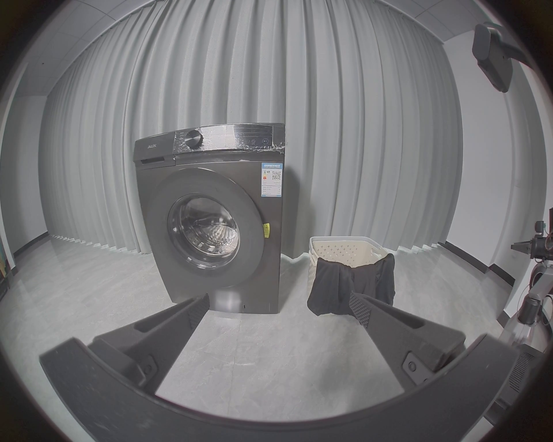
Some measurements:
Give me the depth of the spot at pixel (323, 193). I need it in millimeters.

1070 mm

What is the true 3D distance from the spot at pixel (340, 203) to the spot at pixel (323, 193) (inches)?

6.9 in

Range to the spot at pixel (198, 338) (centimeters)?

53.2 cm

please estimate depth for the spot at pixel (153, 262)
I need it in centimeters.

103.6 cm

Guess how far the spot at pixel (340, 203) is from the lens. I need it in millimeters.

1123 mm

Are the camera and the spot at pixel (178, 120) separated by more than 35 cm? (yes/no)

yes

